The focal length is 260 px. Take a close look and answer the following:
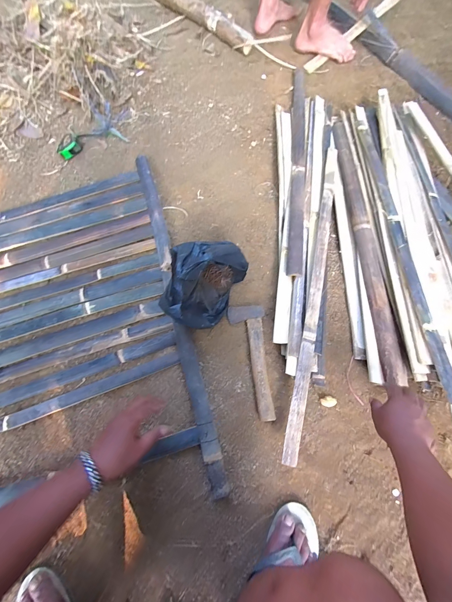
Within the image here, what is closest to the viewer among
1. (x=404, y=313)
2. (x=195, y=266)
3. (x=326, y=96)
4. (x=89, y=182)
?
(x=195, y=266)

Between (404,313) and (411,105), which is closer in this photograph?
(404,313)

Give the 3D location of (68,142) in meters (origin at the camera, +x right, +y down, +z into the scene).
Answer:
(-0.518, -0.523, 0.844)

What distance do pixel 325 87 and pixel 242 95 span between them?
1.017 feet

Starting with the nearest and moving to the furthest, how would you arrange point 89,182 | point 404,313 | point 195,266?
point 195,266
point 404,313
point 89,182

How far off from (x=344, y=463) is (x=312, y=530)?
14.4 cm

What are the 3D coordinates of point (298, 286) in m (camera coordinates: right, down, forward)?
(0.183, -0.038, 0.649)

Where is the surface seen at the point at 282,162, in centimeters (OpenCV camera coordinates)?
(18.0, -44.3, 81.5)

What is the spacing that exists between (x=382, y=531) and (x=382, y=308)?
47.1cm

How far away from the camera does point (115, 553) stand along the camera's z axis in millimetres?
529

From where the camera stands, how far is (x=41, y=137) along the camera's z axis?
2.968ft

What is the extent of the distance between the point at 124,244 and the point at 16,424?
0.518m

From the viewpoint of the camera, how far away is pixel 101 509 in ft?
1.825

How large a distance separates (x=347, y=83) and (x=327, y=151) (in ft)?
1.348

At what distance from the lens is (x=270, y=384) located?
0.614 meters

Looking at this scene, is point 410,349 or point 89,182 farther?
point 89,182

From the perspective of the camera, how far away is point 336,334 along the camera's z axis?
2.161 feet

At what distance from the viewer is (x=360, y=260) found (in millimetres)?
701

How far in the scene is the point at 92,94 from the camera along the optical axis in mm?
892

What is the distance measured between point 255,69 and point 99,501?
1.452 metres

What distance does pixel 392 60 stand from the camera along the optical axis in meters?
1.006

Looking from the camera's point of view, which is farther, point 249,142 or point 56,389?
point 249,142

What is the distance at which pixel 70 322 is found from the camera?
2.256 feet
